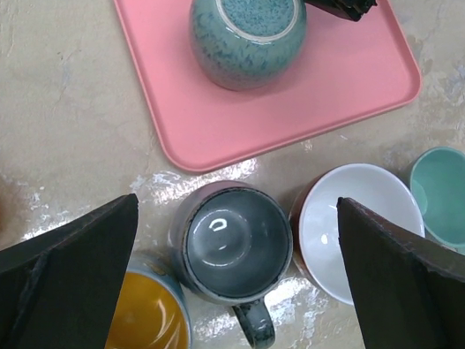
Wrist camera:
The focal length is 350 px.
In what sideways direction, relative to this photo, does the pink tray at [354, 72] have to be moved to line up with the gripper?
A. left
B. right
A

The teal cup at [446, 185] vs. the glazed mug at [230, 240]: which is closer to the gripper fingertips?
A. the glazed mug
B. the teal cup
A

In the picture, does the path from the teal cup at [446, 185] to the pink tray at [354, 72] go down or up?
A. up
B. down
A

